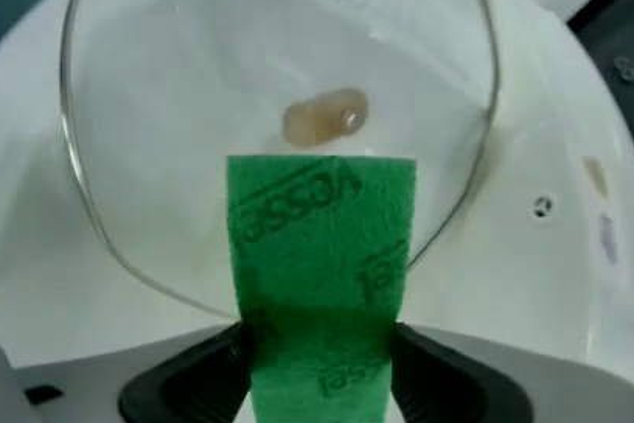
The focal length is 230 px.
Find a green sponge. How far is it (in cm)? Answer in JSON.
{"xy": [319, 272], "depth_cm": 8.8}
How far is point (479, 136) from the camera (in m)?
0.20
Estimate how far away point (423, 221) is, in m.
0.22
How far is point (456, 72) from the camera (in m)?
0.21
